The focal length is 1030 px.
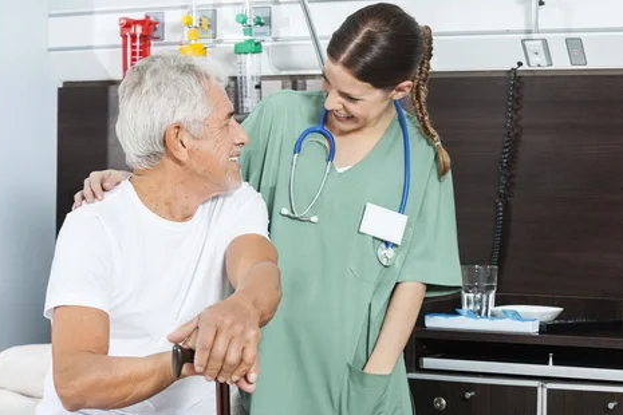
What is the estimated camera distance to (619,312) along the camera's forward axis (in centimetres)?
294

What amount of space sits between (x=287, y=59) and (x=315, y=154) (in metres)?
1.20

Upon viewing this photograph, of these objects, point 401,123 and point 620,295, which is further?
point 620,295

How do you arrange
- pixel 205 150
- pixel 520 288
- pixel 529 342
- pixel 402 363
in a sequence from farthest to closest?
pixel 520 288, pixel 529 342, pixel 402 363, pixel 205 150

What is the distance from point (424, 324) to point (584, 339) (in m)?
0.41

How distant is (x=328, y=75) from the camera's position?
79.5 inches

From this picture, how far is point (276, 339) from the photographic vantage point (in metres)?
2.02

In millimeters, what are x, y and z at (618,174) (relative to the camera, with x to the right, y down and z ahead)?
(872, -93, 2949)

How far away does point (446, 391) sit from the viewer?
2.58 metres

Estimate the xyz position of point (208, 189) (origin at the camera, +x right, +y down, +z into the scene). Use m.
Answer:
(-0.18, -0.03, 1.78)

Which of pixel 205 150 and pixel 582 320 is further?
pixel 582 320

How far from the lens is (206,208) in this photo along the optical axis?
1838 mm

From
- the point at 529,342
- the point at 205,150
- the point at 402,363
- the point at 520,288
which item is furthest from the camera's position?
the point at 520,288

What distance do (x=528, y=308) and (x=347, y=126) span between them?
40.8 inches

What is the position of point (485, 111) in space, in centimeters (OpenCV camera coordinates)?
(51, -28, 304)

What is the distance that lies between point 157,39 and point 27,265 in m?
0.87

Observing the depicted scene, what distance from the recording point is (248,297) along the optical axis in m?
1.53

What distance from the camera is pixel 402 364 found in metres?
2.10

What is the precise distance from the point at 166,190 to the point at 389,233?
0.50m

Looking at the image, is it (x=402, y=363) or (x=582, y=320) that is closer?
(x=402, y=363)

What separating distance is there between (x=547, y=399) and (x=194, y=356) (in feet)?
4.74

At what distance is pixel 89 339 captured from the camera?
1.54 metres

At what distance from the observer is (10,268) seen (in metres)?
3.34
